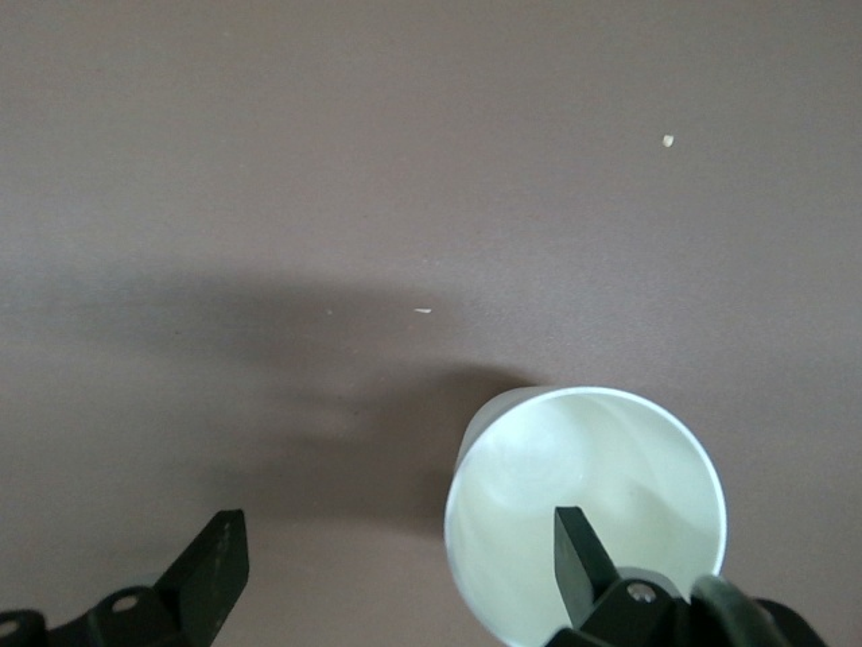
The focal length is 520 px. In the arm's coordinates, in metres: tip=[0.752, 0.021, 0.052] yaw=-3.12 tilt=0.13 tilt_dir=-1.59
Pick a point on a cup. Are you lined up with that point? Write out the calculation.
Cup: at (600, 450)
Going straight down, the gripper lands at: (406, 471)
Error right in the picture ≈ 0.074 m
Error up in the picture ≈ 0.012 m
Picture right, in the arm's axes = (cos(yaw), sin(yaw)) = (cos(-3.12), sin(-3.12)) = (-1.000, -0.022)
Picture up, in the arm's axes = (-sin(yaw), cos(yaw)) = (0.022, -1.000)
Move = error right * picture right + error up * picture up = 0.074 * (-1.000, -0.022) + 0.012 * (0.022, -1.000) = (-0.074, -0.014) m
New position = tip + move = (0.752, 0.021) + (-0.074, -0.014) = (0.678, 0.007) m
Length of the move = sqrt((-0.074)^2 + (-0.014)^2) = 0.075 m
Lined up (within 0.02 m)? 0.075 >= 0.02, so no
